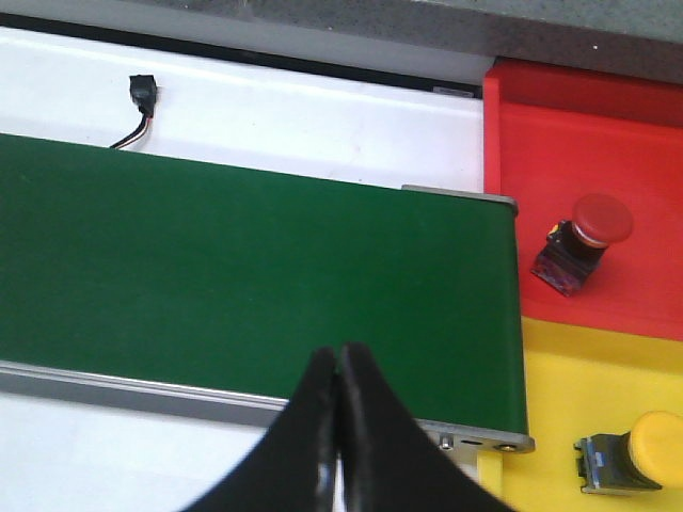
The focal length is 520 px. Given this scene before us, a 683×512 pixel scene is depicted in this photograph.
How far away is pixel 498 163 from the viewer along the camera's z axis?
417 millimetres

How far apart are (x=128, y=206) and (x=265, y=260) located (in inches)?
3.65

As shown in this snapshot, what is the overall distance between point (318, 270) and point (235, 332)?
60 mm

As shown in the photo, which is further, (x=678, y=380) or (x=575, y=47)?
(x=575, y=47)

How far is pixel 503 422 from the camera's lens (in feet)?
0.90

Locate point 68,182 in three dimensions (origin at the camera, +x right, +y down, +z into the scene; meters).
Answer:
(-0.168, -0.038, 0.331)

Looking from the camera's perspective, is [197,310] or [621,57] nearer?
[197,310]

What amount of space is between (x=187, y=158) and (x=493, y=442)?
0.31 metres

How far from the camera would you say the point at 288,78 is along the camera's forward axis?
495mm

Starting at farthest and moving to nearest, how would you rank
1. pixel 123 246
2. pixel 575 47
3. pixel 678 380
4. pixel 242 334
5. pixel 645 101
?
1. pixel 645 101
2. pixel 575 47
3. pixel 678 380
4. pixel 123 246
5. pixel 242 334

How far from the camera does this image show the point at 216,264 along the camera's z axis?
31.0 centimetres

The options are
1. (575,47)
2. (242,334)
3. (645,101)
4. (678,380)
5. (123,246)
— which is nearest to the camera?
(242,334)

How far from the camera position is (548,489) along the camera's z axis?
1.052ft

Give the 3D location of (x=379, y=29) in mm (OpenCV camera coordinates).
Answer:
(35, -180, 444)

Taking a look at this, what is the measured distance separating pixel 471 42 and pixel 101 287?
344mm

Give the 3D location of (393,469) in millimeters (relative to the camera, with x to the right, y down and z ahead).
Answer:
(7, 29, 69)

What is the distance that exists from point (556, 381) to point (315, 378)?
1.009 feet

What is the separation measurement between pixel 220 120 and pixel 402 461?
42.8cm

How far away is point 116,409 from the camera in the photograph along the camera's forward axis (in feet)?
1.07

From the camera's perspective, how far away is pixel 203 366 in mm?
278

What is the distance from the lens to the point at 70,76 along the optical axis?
473 millimetres

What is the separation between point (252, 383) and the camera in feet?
0.90

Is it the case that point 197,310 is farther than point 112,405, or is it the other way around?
point 112,405
